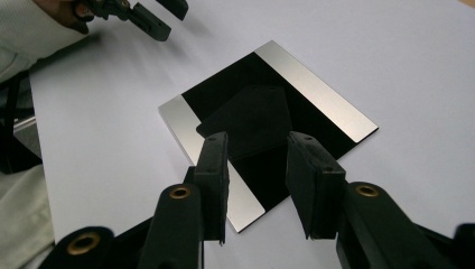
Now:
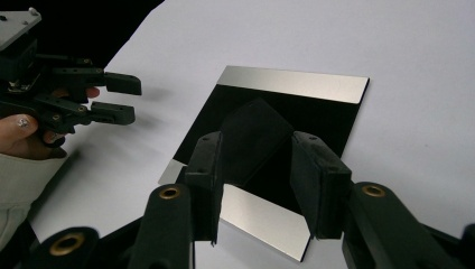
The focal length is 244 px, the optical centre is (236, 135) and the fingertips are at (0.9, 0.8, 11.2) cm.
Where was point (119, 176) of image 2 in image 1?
[127, 81]
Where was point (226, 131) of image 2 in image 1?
[238, 103]
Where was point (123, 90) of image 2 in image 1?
[169, 6]
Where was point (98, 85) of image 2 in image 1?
out of view
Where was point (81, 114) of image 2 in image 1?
[121, 8]
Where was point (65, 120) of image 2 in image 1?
[105, 6]
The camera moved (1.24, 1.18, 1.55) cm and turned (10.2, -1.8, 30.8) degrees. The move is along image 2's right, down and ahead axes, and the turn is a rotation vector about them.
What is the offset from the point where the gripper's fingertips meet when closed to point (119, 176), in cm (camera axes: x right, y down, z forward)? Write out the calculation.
Same point in image 1: (127, 81)
Lens distortion: small
Corrected for the turn = (127, 81) rotated by (-10.2, 1.8, -30.8) degrees = (135, 184)
Parallax in x = 135 - 119 = 16 px
Pixels from centre = 135 - 236 = -101 px
Depth = (focal length * move right - pixels from centre * move ahead) / parallax = (244 * 1.24 - (-101) * 1.55) / 16 = (302.56 - (-156.55)) / 16 = 459.11 / 16 = 28.7 cm
Right of the camera = (x - centre x) * depth / focal length = (119 - 236) * 28.7 / 244 = -13.8 cm
Down from the camera = (y - centre y) * depth / focal length = (176 - 135) * 28.7 / 244 = 4.8 cm
Offset = (right, down, depth) - fingertips = (-13.8, 4.8, 28.7) - (0.9, 0.8, 11.2) = (-14.7, 4.0, 17.5) cm
If I closed now, would that point be between the fingertips? no
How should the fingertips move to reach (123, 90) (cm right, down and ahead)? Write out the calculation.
Same point in image 1: (169, 6)
Lens distortion: small
Corrected for the turn = (169, 6) rotated by (-10.2, 1.8, -30.8) degrees = (139, 102)
Parallax in x = 139 - 123 = 16 px
Pixels from centre = 139 - 236 = -97 px
Depth = (focal length * move right - pixels from centre * move ahead) / parallax = (244 * 1.24 - (-97) * 1.55) / 16 = (302.56 - (-150.35)) / 16 = 452.91 / 16 = 28.3 cm
Right of the camera = (x - centre x) * depth / focal length = (123 - 236) * 28.3 / 244 = -13.1 cm
Down from the camera = (y - centre y) * depth / focal length = (90 - 135) * 28.3 / 244 = -5.2 cm
Offset = (right, down, depth) - fingertips = (-13.1, -5.2, 28.3) - (0.9, 0.8, 11.2) = (-14.0, -6.0, 17.1) cm
If I closed now, would that point be between the fingertips? no
